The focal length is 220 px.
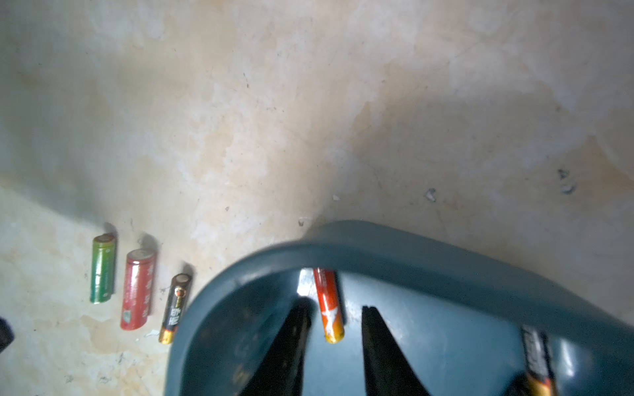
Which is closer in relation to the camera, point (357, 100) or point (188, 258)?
point (357, 100)

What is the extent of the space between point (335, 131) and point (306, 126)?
1.5 cm

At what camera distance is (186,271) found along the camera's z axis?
0.137 metres

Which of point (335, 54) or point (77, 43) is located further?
point (77, 43)

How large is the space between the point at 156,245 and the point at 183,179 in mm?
46

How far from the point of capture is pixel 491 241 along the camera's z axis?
0.101 meters

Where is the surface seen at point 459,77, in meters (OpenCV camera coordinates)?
(0.058, -0.047, 0.095)

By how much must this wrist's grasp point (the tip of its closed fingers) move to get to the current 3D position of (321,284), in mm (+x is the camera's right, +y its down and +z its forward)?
(-1, -9, 15)

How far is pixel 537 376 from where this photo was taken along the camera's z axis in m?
0.100

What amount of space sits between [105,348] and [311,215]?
18.6 centimetres

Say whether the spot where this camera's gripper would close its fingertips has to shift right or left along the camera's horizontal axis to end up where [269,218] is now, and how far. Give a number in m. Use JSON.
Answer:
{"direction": "left", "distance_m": 0.029}

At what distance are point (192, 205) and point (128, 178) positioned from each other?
0.046 metres

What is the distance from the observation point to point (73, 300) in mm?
161

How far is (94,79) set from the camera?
129mm

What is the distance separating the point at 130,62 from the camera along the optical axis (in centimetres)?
12.3

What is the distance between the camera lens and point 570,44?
86mm

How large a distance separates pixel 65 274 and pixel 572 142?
11.91 inches

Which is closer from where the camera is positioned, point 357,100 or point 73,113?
point 357,100

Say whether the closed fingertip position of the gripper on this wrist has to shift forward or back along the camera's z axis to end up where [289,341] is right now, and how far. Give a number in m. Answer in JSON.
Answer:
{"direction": "back", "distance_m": 0.022}

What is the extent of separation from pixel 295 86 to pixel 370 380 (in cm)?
11.9

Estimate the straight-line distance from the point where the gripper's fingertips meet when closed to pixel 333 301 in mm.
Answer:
17

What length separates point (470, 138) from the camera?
0.097m

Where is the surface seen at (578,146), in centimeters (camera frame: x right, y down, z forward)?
(10.4, -1.8, 9.0)

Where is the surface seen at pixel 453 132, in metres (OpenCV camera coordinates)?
(0.057, -0.025, 0.098)

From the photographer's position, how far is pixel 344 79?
0.103 m
